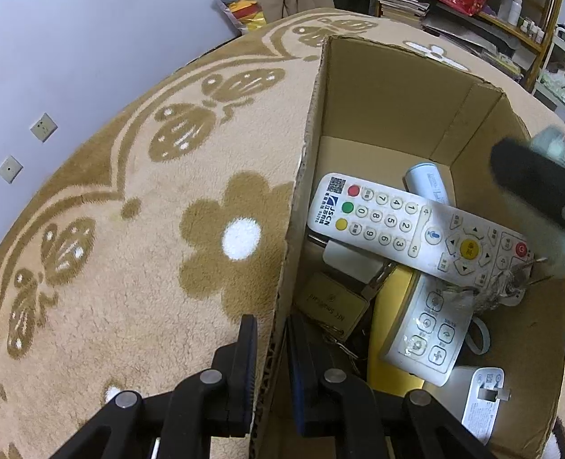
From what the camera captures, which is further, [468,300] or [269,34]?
[269,34]

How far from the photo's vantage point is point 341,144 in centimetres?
24.1

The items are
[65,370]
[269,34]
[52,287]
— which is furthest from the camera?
[269,34]

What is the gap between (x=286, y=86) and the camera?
0.305 metres

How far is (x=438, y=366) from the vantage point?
5.20 inches

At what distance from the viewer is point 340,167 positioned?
23.0cm

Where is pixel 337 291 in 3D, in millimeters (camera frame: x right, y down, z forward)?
(36, 40, 175)

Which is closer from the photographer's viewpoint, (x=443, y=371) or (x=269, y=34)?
(x=443, y=371)

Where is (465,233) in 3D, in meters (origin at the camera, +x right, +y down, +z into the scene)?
(0.105, 0.000, 0.134)

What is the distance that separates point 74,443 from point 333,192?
17.9cm

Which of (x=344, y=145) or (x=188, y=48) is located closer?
(x=344, y=145)

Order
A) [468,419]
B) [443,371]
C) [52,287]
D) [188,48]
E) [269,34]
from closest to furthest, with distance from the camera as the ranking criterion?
[468,419] → [443,371] → [52,287] → [269,34] → [188,48]

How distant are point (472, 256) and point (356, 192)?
0.268ft

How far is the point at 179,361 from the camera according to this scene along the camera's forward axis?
0.173m

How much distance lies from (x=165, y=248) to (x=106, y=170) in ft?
0.517

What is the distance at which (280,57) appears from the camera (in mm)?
350

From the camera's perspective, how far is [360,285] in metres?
0.178

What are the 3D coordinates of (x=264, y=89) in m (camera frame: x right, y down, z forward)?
(-0.021, -0.171, 0.308)

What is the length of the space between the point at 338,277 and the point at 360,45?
165mm

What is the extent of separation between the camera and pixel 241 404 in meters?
0.066

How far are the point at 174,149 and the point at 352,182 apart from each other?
0.198 m

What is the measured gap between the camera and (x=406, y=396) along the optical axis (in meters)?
0.064
